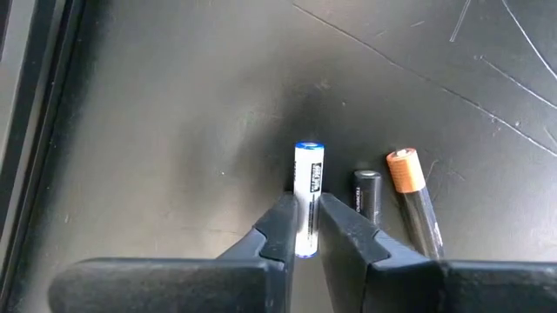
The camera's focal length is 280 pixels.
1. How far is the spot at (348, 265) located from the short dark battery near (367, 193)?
1.7 inches
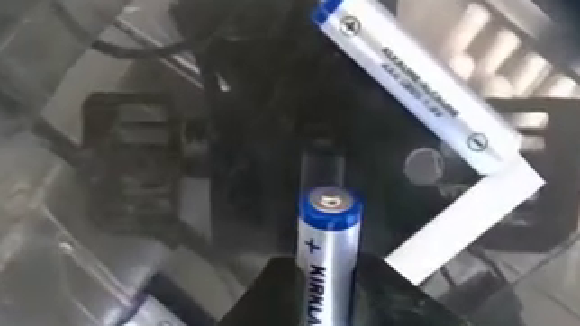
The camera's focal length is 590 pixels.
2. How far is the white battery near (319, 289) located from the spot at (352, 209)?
0.6 inches
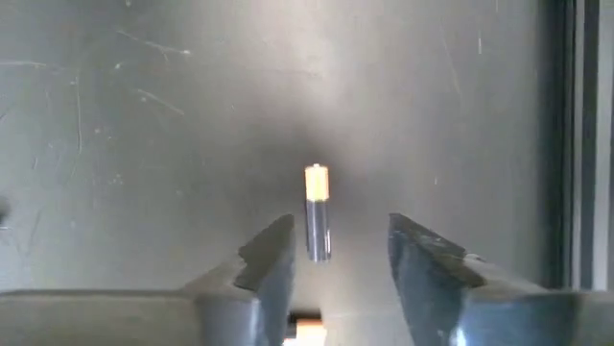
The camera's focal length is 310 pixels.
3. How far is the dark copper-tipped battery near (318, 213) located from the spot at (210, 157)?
2.3 inches
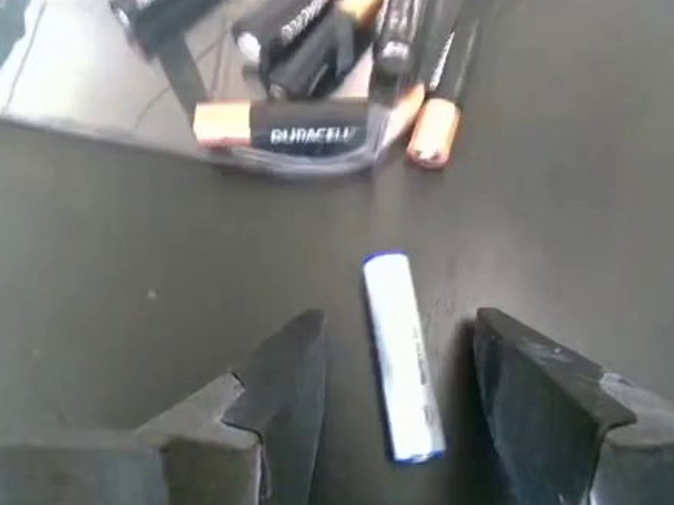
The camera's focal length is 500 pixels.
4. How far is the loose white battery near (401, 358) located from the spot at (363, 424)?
0.7 inches
